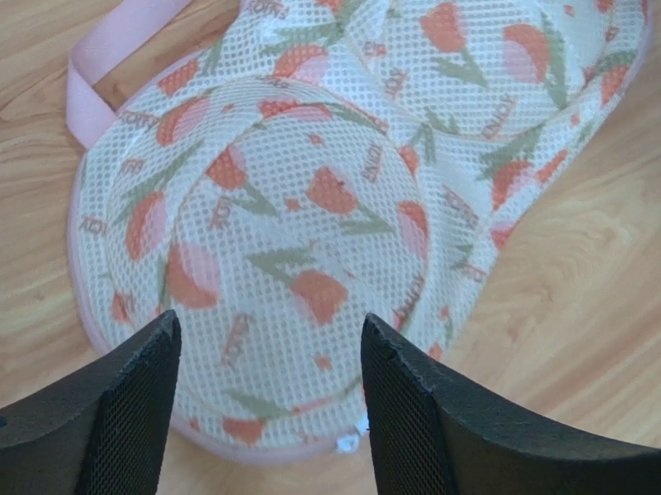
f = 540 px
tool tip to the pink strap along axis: 19.5 cm
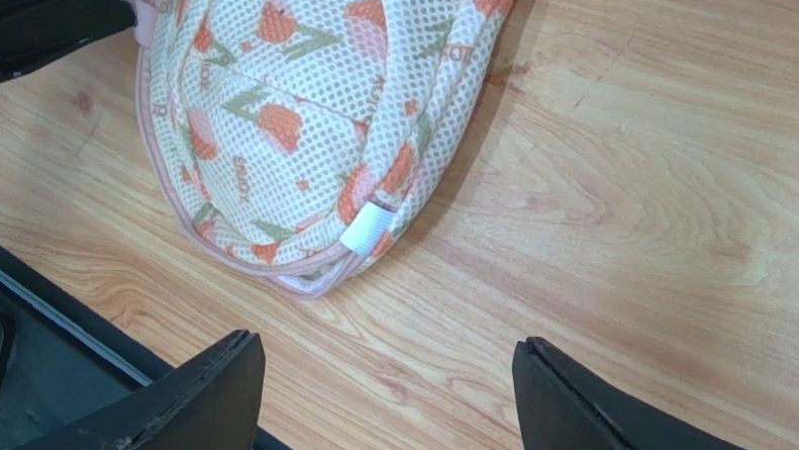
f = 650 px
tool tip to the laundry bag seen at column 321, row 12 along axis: 16.5 cm
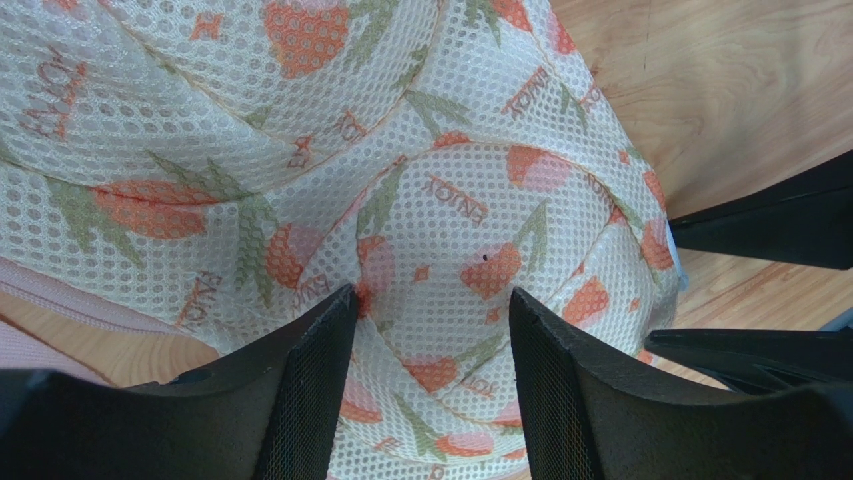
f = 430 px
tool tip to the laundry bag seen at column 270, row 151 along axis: 2.4 cm
